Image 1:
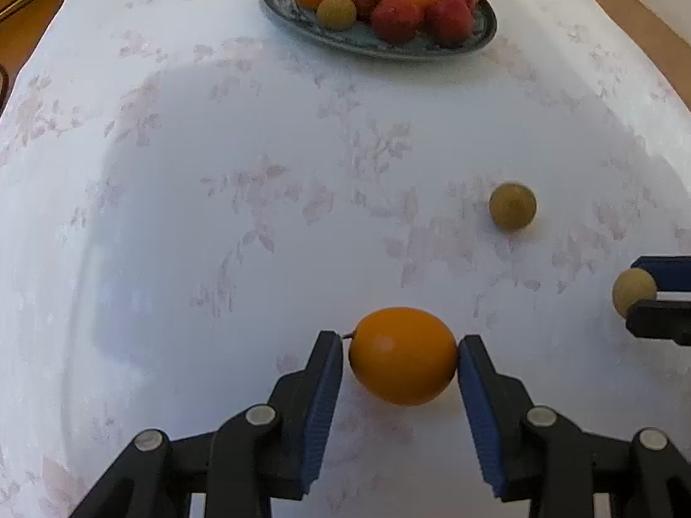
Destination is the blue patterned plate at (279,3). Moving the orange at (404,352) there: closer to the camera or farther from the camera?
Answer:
Farther
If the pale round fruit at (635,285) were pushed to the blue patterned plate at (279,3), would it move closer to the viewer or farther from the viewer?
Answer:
Farther
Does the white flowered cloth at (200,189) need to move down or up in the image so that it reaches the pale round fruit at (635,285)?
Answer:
Down
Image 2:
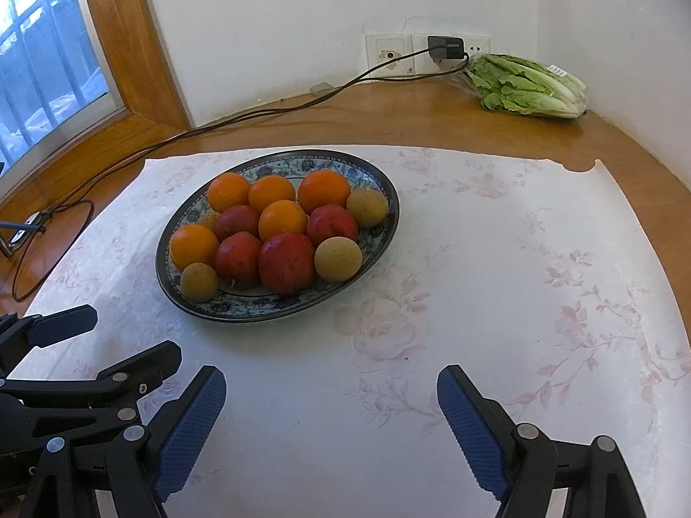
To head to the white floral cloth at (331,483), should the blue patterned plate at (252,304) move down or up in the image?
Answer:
Down
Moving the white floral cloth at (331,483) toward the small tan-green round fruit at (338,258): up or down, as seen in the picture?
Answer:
Up
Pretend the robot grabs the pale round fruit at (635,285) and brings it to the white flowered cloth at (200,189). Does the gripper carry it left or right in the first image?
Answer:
Left
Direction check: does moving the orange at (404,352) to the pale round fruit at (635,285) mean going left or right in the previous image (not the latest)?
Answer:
Right
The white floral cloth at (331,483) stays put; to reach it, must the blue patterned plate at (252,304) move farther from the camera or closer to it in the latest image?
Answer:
Closer
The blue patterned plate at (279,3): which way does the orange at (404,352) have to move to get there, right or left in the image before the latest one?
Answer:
Left
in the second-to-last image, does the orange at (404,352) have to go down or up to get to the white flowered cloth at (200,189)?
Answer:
Up
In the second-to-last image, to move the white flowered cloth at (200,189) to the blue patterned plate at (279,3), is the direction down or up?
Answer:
Up
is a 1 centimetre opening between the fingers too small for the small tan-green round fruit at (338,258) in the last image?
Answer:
Yes
